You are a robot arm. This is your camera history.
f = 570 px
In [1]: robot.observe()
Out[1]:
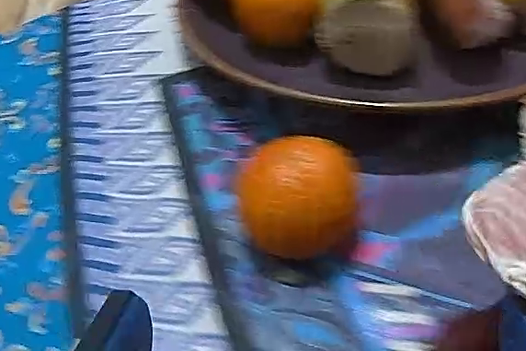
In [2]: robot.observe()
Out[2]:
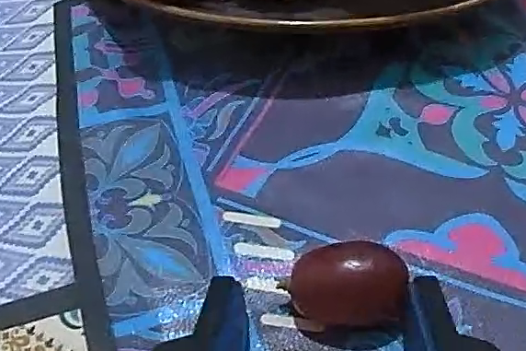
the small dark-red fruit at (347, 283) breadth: 1 inch
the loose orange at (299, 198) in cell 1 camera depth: 6 inches
